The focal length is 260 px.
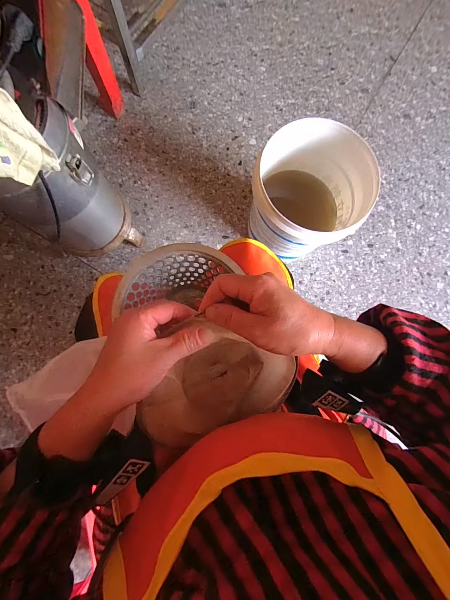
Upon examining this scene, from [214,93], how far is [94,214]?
0.643m

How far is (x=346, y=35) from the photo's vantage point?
96.6 centimetres

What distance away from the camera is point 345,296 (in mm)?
851

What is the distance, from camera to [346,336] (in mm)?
225

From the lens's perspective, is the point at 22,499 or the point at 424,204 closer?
the point at 22,499

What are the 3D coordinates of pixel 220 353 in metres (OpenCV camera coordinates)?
(-0.006, 0.076, 0.365)

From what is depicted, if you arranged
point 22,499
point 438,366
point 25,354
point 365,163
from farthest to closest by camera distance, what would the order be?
point 25,354 > point 365,163 > point 438,366 > point 22,499

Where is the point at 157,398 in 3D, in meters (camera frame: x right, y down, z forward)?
(-0.072, 0.105, 0.277)

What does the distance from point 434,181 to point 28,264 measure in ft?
4.562

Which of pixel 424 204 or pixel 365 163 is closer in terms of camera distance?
pixel 365 163

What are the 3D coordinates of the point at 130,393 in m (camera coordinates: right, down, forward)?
(-0.078, 0.078, 0.214)

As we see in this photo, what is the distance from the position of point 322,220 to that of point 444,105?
0.725 m

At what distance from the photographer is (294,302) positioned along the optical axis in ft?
0.725

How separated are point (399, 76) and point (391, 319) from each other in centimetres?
121.1

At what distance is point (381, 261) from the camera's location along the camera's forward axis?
0.874m

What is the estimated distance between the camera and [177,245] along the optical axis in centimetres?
39.8

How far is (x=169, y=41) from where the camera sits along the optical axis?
2.963 feet

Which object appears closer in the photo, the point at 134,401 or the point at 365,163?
the point at 134,401

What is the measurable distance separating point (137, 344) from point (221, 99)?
1.002 m

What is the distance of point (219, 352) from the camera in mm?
366

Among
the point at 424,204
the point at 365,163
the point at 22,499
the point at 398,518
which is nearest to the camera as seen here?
the point at 398,518

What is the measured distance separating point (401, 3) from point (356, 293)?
115.0cm

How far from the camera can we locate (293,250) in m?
0.699
